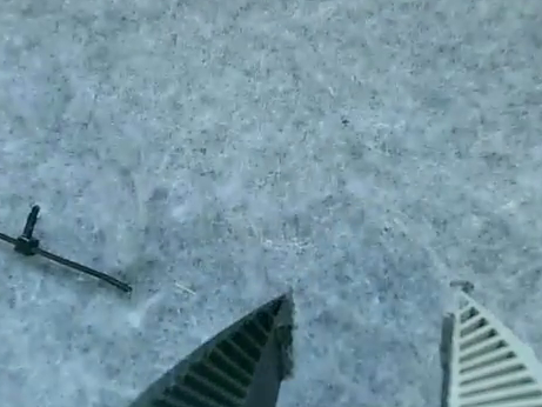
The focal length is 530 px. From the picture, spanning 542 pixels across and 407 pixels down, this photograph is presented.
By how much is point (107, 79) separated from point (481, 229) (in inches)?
4.59

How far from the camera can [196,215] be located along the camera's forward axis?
15.0 cm

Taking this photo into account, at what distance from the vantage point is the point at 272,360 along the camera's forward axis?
11.5 centimetres

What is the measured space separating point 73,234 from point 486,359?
0.381ft

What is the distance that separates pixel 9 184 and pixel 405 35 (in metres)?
0.123

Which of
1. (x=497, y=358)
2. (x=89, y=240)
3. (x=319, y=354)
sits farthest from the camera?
(x=89, y=240)

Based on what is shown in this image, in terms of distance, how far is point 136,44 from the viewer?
16.7 centimetres

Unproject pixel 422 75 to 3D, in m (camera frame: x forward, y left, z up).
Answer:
(0.145, -0.042, 0.035)

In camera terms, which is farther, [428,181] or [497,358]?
[428,181]

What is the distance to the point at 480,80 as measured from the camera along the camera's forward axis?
0.142 meters

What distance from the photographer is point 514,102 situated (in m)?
0.138

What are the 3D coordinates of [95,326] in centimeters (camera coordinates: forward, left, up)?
(14.9, 4.8, -3.4)

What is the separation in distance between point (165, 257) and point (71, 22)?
3.21 inches

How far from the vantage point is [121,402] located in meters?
0.144

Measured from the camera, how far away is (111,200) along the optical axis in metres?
0.157

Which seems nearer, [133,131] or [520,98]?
[520,98]

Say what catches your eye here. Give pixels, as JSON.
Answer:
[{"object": "thin black cable tie", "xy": [28, 244]}]

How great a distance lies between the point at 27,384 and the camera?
0.150m
